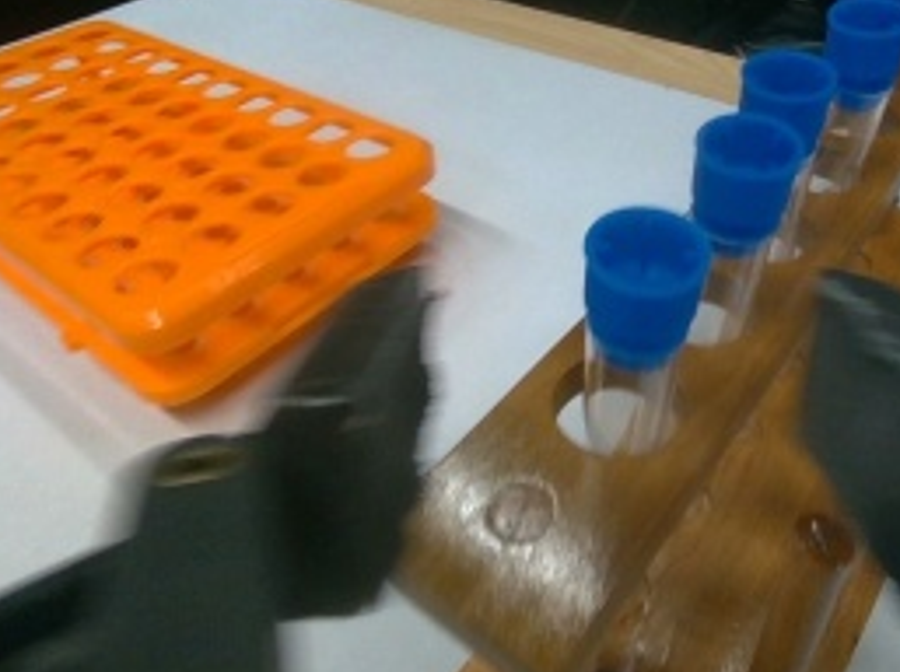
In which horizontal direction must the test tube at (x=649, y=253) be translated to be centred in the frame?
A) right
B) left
B)
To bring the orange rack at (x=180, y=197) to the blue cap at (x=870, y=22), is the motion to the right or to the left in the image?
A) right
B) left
A)
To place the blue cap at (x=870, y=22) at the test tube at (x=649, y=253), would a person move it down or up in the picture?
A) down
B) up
A)
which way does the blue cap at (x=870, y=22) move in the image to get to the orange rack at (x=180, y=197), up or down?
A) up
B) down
B)
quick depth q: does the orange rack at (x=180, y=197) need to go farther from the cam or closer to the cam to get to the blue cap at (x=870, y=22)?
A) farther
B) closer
B)
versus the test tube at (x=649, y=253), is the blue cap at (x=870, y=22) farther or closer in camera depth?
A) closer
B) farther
B)
